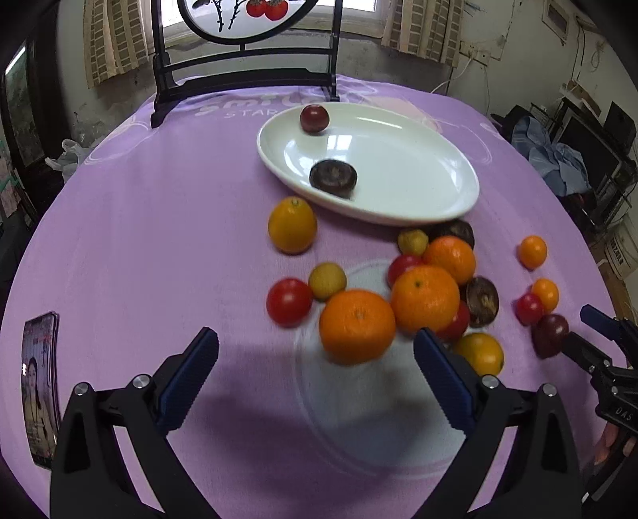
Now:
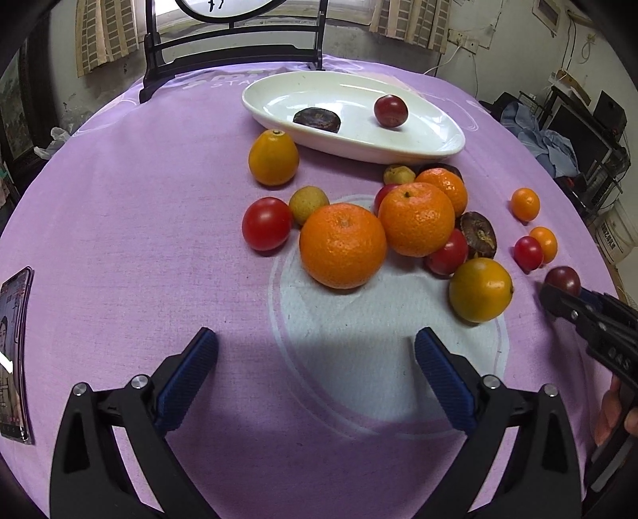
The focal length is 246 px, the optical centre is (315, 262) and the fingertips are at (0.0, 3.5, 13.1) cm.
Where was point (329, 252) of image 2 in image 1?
[345, 340]
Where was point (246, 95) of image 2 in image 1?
[261, 141]
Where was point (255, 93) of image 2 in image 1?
[269, 136]
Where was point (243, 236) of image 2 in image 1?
[267, 310]
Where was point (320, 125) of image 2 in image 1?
[337, 183]
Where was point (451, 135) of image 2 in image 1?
[466, 185]
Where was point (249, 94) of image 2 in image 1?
[263, 139]
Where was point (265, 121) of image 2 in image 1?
[282, 179]
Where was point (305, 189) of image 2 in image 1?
[324, 267]
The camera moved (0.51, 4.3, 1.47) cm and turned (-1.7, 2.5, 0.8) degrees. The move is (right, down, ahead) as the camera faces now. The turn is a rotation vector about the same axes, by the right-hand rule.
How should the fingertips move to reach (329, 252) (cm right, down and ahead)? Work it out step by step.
In image 1: (345, 340)
Lens distortion: small
With the camera's turn undone = (345, 340) rotated by (1.7, -2.5, -0.8) degrees = (335, 331)
Shift in y = 331 − 252 = 79 px
Pixels from centre = 331 − 262 = 69 px
Depth = (focal length × move down − pixels from centre × move ahead) / shift = (246 × 4.3 − 69 × 1.47) / 79 = (1057.8 − 101.43) / 79 = 956.37 / 79 = 12.1 cm
Right of the camera = (x − centre x) × depth / focal length = (329 − 315) × 12.1 / 246 = 0.7 cm
Down from the camera = (y − centre y) × depth / focal length = (252 − 262) × 12.1 / 246 = -0.5 cm
From the fingertips = (right, down, depth) − fingertips = (0.7, -0.5, 12.1) − (0.0, 3.5, 13.1) = (0.7, -4.0, -1.0) cm
Between the fingers? no
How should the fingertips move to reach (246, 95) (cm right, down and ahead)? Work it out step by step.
In image 1: (261, 141)
Lens distortion: too large to triangulate
Estimated depth ≈ 21.0 cm
Right of the camera ≈ -7.3 cm
Down from the camera ≈ -17.8 cm
From the fingertips = (right, down, depth) − fingertips = (-7.3, -17.8, 21.0) − (0.0, 3.5, 13.1) = (-7.3, -21.3, 7.9) cm
Between the fingers? no
